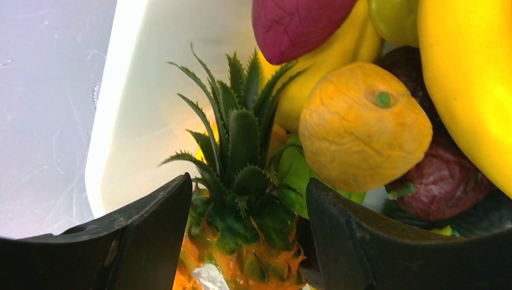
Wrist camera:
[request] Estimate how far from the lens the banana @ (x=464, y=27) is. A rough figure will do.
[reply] 95mm.
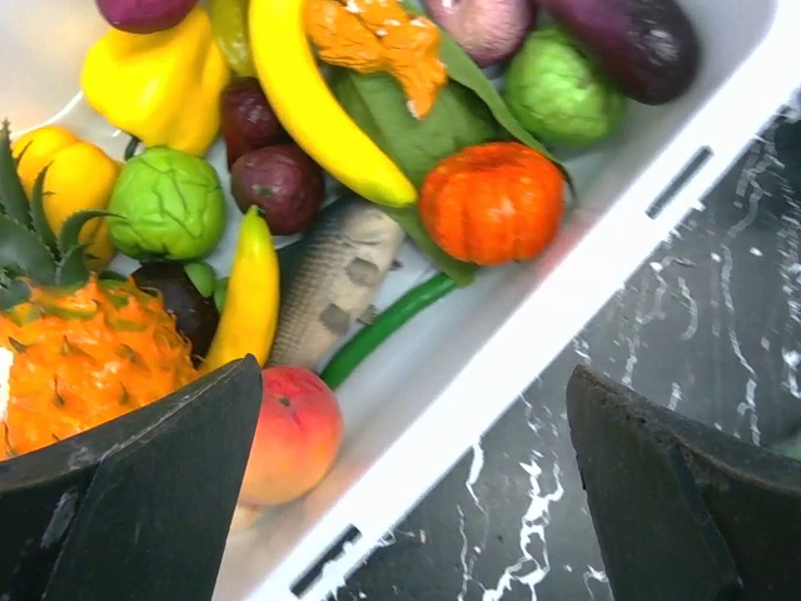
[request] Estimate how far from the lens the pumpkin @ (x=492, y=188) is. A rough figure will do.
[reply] 267mm.
